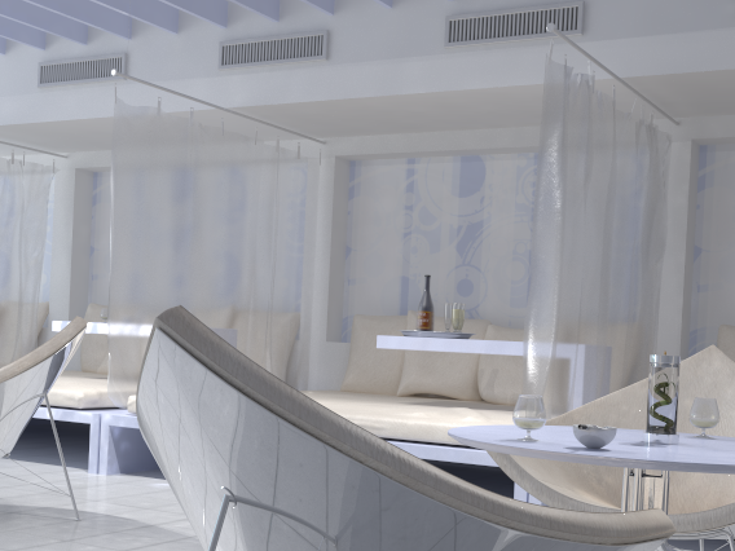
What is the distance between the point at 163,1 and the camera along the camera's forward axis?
6124 mm

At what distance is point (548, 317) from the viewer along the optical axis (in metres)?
4.62

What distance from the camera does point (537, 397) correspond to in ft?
7.56

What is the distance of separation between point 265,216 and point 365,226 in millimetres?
835

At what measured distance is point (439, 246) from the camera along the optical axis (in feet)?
23.6

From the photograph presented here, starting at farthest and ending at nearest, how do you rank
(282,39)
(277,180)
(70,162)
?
(70,162)
(277,180)
(282,39)

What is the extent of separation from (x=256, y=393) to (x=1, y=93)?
20.8ft

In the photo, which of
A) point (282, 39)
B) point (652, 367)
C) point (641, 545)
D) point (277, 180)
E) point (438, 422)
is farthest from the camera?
point (277, 180)

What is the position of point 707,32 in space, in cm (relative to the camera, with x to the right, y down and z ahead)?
(152, -108, 533)

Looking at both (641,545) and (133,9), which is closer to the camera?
(641,545)

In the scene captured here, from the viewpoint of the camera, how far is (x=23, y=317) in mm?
8143

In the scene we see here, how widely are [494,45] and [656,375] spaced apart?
362 centimetres

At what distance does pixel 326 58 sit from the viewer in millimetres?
6249

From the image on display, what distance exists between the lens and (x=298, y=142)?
23.4ft

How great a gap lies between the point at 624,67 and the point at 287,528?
13.8 feet

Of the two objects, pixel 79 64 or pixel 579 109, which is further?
pixel 79 64

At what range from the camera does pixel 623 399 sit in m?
3.63

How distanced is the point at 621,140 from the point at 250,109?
215 cm

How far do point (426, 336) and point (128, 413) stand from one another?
1534mm

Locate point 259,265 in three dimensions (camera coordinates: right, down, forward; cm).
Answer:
(-64, -6, 675)

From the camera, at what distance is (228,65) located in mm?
6542

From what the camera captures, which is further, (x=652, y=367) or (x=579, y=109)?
(x=579, y=109)

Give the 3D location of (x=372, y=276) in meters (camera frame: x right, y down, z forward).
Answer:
(0.03, 0.01, 7.40)
